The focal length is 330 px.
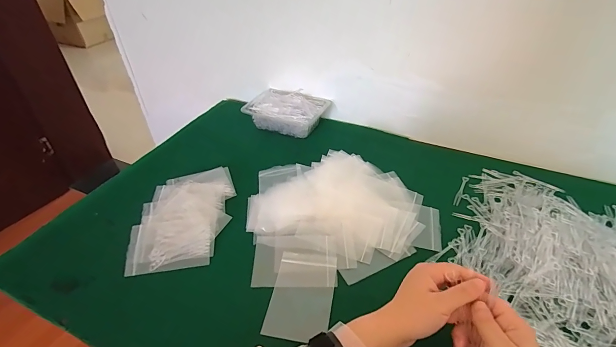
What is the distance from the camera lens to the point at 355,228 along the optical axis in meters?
0.521

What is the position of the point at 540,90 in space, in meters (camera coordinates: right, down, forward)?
(0.414, -0.147, 0.595)

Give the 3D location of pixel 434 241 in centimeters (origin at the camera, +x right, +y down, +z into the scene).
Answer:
(19.5, 10.5, 51.4)

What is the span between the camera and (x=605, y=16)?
53.4 cm

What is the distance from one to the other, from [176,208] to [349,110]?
42.5cm

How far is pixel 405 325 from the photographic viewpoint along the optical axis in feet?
1.126

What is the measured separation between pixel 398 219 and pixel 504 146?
0.957 ft

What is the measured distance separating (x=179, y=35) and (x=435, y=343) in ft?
2.973

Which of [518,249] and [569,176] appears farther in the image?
[569,176]

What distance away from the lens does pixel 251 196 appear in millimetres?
596

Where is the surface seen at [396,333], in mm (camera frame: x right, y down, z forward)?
(90, 163, 341)

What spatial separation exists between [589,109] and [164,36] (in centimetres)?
95.8

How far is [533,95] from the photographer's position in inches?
23.73

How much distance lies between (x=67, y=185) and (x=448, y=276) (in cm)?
223.8

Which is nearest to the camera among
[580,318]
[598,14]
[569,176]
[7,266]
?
[580,318]

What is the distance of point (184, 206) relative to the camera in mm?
560

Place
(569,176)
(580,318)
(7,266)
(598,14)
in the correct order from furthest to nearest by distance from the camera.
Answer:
(569,176)
(598,14)
(7,266)
(580,318)

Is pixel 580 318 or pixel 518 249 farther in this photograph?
pixel 518 249

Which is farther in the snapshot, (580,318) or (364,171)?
(364,171)

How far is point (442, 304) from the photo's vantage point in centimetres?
34.8

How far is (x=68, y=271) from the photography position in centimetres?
48.0

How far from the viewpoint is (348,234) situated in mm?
513

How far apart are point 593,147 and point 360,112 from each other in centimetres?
42.7
